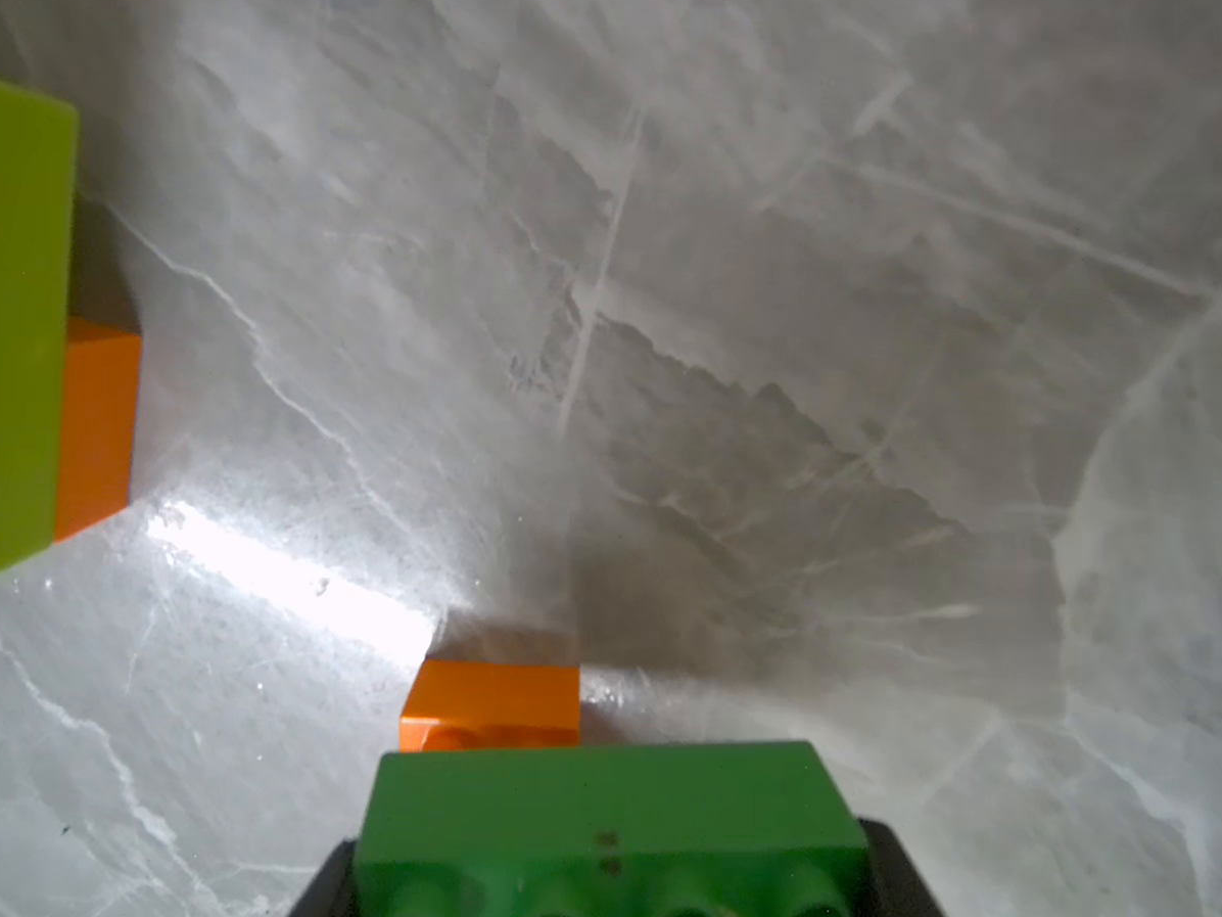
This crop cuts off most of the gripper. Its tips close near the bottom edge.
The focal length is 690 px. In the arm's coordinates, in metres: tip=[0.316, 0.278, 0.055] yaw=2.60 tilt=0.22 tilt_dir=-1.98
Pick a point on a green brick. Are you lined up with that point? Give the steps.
Green brick: at (603, 893)
Spot straight below the gripper: (559, 881)
Gap right in the image ≈ 0.006 m
Gap up in the image ≈ 0.008 m
Image right, in the arm's axes = (cos(yaw), sin(yaw)) = (cos(2.60), sin(2.60)) = (-0.857, 0.516)
Image up, in the arm's axes = (-sin(yaw), cos(yaw)) = (-0.516, -0.857)
Move = gap right * image right + gap up * image up = 0.006 * (-0.857, 0.516) + 0.008 * (-0.516, -0.857) = (-0.009, -0.004) m
Target = tip + move = (0.316, 0.278) + (-0.009, -0.004) = (0.307, 0.274) m
Length of the move = sqrt((-0.009)^2 + (-0.004)^2) = 0.010 m
Lined up (within 0.02 m)? 0.010 < 0.02, so yes
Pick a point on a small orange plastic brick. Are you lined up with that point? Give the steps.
Small orange plastic brick: at (473, 702)
Spot straight below the gripper: (559, 881)
Gap right in the image ≈ -0.016 m
Gap up in the image ≈ 0.008 m
Image right, in the arm's axes = (cos(yaw), sin(yaw)) = (cos(2.60), sin(2.60)) = (-0.857, 0.516)
Image up, in the arm's axes = (-sin(yaw), cos(yaw)) = (-0.516, -0.857)
Move = gap right * image right + gap up * image up = -0.016 * (-0.857, 0.516) + 0.008 * (-0.516, -0.857) = (0.010, -0.015) m
Target = tip + move = (0.316, 0.278) + (0.010, -0.015) = (0.326, 0.263) m
Length of the move = sqrt(0.010^2 + (-0.015)^2) = 0.018 m
Lined up (within 0.02 m)? 0.018 < 0.02, so yes
